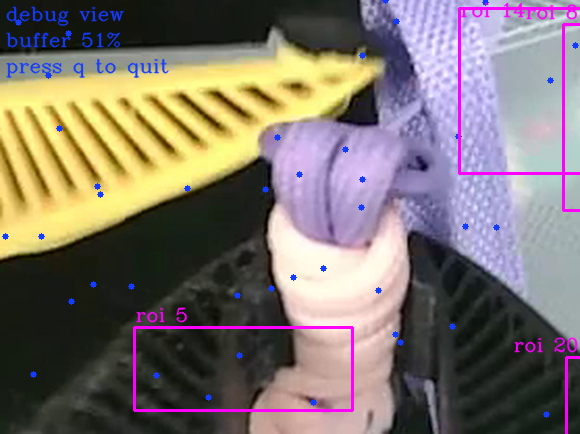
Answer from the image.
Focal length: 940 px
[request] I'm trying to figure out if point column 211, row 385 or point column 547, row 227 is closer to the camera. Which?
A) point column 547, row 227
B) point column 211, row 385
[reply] B) point column 211, row 385
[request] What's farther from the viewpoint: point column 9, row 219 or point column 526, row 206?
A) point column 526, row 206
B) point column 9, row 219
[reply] A) point column 526, row 206
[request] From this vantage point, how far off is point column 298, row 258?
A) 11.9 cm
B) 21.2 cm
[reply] A) 11.9 cm
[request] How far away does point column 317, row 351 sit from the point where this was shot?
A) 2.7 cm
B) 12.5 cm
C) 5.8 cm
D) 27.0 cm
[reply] B) 12.5 cm
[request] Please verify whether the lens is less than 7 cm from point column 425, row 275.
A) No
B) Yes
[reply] A) No
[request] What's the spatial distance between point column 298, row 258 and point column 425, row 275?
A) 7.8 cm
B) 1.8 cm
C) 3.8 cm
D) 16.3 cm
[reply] B) 1.8 cm
